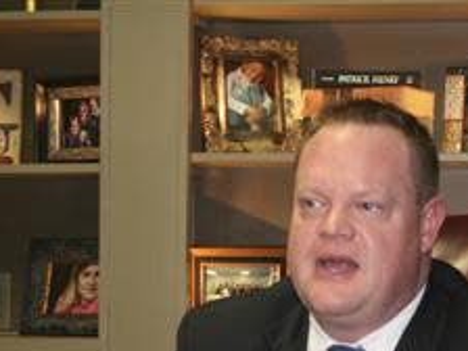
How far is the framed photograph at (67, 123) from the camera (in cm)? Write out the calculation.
Opposite edges: (67, 85), (67, 162)
Real size ≈ 20.4 cm
Apparent size = 162 - 85 = 77 px
Focal length ≈ 1350 px
Distance = focal length × real size / apparent size = 1350 × 20.4 / 77 = 357.7 cm
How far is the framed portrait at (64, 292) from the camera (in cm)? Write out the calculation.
Opposite edges: (59, 237), (59, 335)
Real size ≈ 26.2 cm
Apparent size = 335 - 237 = 98 px
Distance = focal length × real size / apparent size = 1350 × 26.2 / 98 = 360.9 cm
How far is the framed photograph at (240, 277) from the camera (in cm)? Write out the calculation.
Opposite edges: (188, 275), (284, 275)
Real size ≈ 24.9 cm
Apparent size = 284 - 188 = 96 px
Distance = focal length × real size / apparent size = 1350 × 24.9 / 96 = 350.2 cm
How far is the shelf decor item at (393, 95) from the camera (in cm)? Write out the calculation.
Opposite edges: (301, 96), (435, 110)
Real size ≈ 34.1 cm
Apparent size = √((435 - 301)² + (110 - 96)²) = 135 px
Distance = focal length × real size / apparent size = 1350 × 34.1 / 135 = 341.0 cm
